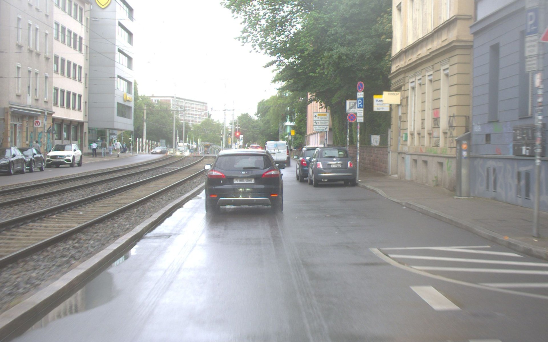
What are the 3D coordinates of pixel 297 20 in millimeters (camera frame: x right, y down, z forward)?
(1444, -8482, 56555)

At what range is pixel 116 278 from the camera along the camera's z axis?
38.5 feet

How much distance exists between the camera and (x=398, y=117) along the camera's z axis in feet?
154

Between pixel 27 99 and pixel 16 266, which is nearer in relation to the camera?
pixel 16 266

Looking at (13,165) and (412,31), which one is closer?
(412,31)

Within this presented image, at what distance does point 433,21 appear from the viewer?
35.6 meters

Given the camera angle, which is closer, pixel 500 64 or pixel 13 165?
pixel 500 64

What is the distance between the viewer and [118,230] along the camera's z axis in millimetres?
17664

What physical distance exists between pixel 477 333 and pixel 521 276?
3774 mm

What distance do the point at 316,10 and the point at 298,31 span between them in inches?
102

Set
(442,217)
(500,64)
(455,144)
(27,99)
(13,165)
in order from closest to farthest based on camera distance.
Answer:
(442,217) → (500,64) → (455,144) → (13,165) → (27,99)

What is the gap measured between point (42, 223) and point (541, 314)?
12000mm

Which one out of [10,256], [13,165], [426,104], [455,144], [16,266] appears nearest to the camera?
[16,266]

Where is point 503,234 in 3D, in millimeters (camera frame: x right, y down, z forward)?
(3712, 1069, 15730)

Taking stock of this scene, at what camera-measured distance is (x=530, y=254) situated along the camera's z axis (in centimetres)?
1376

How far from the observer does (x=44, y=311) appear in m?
9.06

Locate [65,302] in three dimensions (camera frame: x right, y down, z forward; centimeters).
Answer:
(-211, 137, 999)

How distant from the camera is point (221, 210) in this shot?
21.5m

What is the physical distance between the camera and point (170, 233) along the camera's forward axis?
17626 millimetres

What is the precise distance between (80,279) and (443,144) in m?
23.5

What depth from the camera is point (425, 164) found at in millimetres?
37119

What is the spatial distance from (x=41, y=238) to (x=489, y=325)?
384 inches

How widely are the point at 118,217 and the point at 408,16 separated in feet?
81.1
